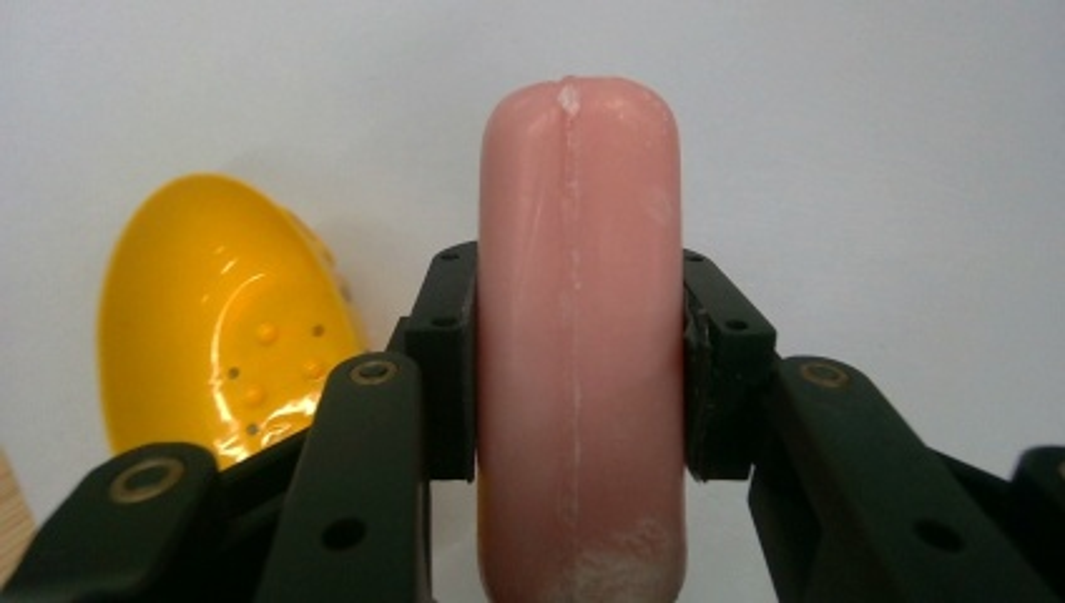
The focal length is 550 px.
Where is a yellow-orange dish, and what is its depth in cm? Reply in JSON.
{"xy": [227, 332], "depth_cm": 18.4}
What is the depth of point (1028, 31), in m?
0.23
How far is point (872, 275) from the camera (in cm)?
21.3
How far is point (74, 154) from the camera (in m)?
0.23
